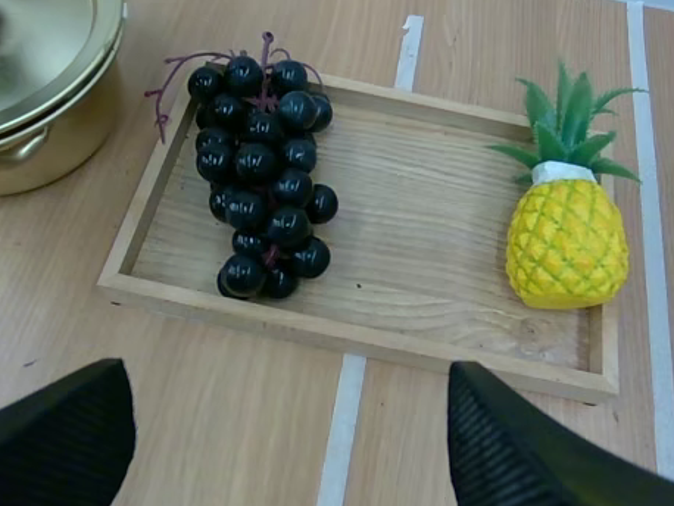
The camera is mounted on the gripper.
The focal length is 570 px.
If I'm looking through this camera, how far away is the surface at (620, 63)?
39.6 cm
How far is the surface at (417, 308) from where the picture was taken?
30.4 cm
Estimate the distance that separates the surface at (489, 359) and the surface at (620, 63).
25.6 cm
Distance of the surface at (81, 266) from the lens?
31.3 cm
